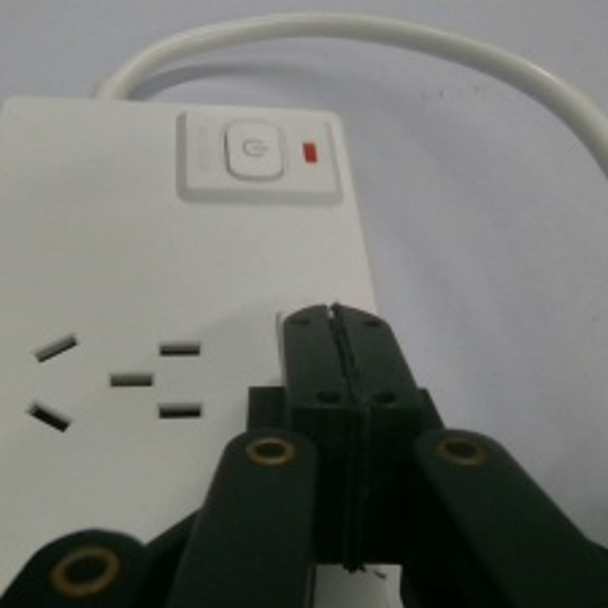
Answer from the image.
Q: The switch at (252, 136) width? No need to be exact.
A: Edge to edge, the switch at (252, 136) spans 13 mm.
Q: Looking at this photo, what's the depth of the white power strip at (168, 228)? No need to be exact.
A: In camera coordinates, the white power strip at (168, 228) has a depth of 127 mm.
Q: What's the camera's distance to the switch at (252, 136)? No need to be exact.
A: The image puts the switch at (252, 136) at a depth of 140 mm.
